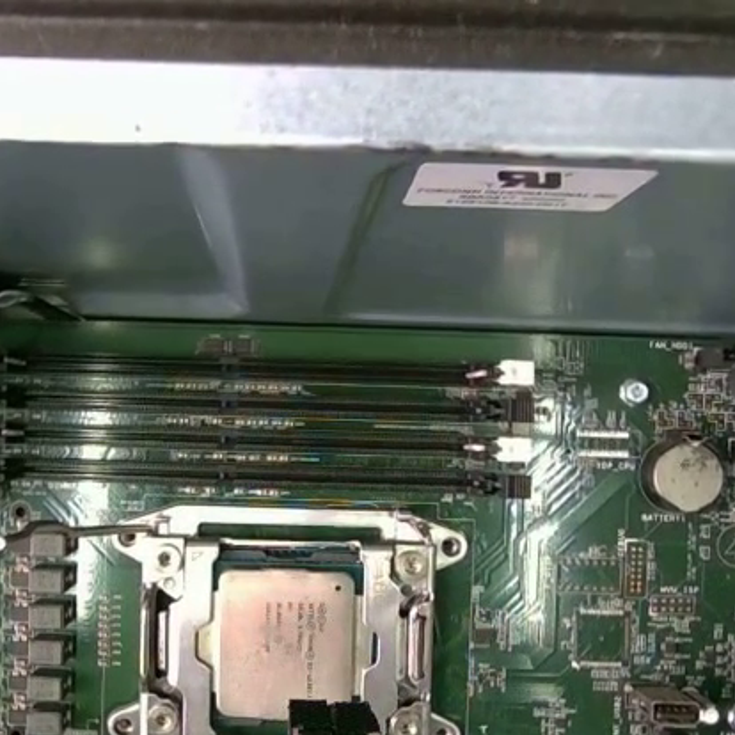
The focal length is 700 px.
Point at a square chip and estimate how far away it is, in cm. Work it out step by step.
Location: (283, 622)
Edge pixels: (284, 570), (284, 718)
Apparent size = 718 - 570 = 148 px
Physical size ≈ 4.2 cm
Distance = focal length * physical size / apparent size = 700 * 4.2 / 148 = 19.9 cm
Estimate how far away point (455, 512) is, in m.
0.205
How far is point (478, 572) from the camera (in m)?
0.205
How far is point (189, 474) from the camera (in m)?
0.204
